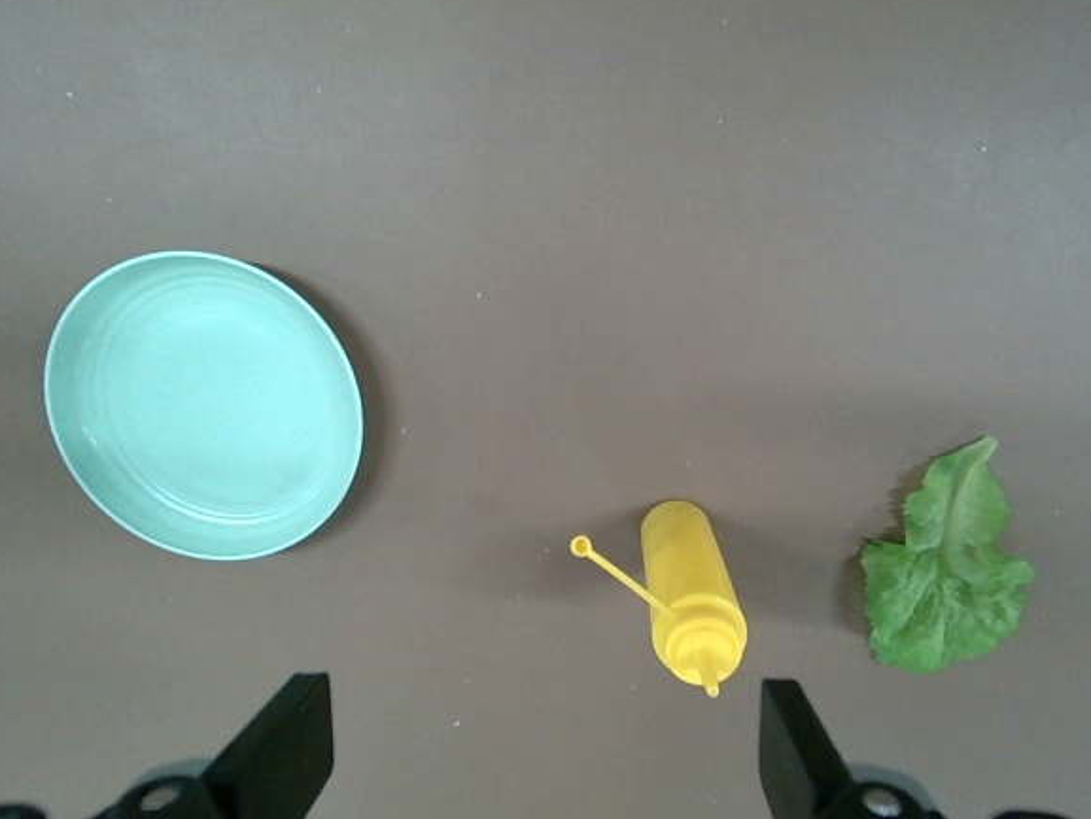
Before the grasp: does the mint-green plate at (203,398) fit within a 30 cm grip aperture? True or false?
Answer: true
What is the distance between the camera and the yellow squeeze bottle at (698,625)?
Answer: roughly 35.3 cm
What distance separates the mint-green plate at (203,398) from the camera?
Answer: roughly 47.5 cm
